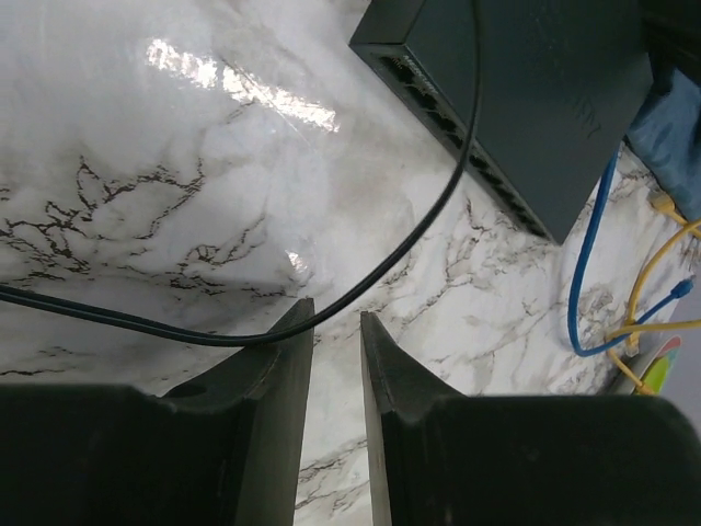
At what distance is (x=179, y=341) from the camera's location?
136 mm

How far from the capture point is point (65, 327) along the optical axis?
0.11 metres

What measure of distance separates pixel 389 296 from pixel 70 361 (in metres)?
0.12

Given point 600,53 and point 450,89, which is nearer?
point 450,89

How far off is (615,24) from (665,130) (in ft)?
0.51

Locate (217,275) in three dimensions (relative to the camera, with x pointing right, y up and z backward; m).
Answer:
(-0.043, -0.002, -0.136)

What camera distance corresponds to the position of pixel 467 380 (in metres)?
0.28

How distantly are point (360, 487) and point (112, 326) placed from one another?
17.7cm

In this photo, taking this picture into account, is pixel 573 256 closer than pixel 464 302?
No

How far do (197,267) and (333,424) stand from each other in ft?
0.36

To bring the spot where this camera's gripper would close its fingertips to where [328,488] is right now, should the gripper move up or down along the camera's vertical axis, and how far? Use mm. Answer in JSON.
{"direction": "down", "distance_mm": 96}

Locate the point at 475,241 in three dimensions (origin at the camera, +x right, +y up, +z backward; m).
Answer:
(0.063, 0.014, -0.222)

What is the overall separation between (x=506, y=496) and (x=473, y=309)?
0.22 meters

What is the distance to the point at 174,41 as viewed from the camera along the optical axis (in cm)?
10.5

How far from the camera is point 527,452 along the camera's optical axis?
0.03 meters

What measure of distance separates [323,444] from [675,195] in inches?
14.62

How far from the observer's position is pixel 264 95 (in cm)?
12.4

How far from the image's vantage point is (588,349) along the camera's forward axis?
0.42m

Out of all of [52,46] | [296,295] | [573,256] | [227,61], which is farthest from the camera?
[573,256]

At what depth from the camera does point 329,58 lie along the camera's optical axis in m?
0.13

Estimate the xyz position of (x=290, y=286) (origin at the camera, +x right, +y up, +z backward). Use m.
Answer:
(-0.023, -0.007, -0.157)

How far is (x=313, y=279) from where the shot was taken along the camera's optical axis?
0.533ft

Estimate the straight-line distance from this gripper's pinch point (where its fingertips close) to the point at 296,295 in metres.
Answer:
0.02

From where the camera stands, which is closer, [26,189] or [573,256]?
[26,189]

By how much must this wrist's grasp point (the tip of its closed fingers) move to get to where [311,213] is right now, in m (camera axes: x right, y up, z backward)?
(-0.008, 0.038, -0.001)

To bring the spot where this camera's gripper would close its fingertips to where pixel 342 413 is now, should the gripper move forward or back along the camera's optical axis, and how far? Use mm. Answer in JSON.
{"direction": "forward", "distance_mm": 56}

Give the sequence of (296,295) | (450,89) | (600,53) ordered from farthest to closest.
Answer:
(600,53) → (296,295) → (450,89)
